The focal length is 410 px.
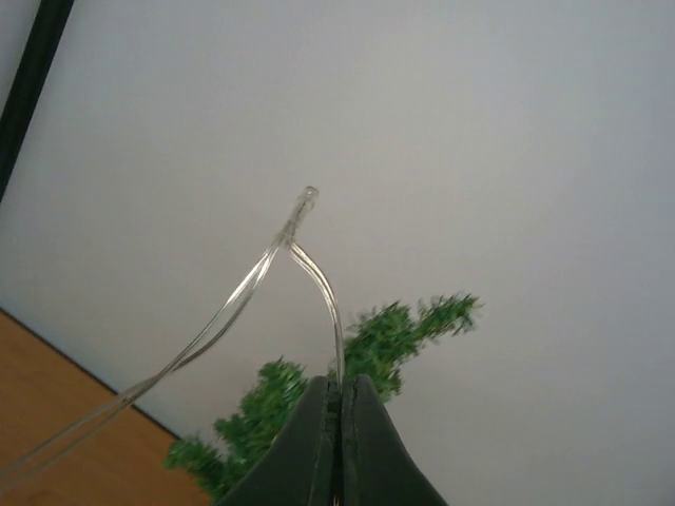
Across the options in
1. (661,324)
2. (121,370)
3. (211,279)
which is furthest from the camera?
(121,370)

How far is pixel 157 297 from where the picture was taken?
27.45 inches

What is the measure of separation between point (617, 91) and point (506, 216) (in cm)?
20.7

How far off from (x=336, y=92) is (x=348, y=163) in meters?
0.106

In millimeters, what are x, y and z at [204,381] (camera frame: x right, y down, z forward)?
(-224, 219, 693)

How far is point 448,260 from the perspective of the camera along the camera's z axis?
1.935 ft

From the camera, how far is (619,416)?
55.9 cm

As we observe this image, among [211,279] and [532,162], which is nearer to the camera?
[532,162]

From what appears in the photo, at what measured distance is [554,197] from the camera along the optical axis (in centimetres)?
55.2

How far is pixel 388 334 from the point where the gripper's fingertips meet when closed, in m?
0.249

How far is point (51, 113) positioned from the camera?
2.337 feet

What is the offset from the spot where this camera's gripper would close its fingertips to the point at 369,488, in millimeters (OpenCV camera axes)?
(3, -2, -43)

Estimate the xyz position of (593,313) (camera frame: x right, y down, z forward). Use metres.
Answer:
(0.348, 0.085, 0.555)

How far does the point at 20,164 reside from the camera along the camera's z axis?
73.6 centimetres

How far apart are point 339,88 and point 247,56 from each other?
15.4cm

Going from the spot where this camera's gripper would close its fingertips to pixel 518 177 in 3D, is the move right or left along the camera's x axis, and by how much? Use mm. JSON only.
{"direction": "right", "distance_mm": 245}

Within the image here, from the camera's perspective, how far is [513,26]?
0.543 m

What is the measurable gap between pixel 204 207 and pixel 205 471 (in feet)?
1.292

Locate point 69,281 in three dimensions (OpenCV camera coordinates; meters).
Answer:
(-0.482, 0.056, 0.735)

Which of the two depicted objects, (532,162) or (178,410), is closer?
(532,162)

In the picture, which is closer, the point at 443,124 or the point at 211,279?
the point at 443,124

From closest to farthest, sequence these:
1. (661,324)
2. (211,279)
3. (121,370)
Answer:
(661,324), (211,279), (121,370)

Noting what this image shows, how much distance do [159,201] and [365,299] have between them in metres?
0.374

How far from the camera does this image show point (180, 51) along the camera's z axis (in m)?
0.649

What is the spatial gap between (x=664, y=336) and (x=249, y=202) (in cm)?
61.0

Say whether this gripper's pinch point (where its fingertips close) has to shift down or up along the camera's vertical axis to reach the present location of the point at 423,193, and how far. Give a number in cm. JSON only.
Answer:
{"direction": "up", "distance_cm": 11.5}

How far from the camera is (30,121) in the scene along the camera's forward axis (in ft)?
2.374
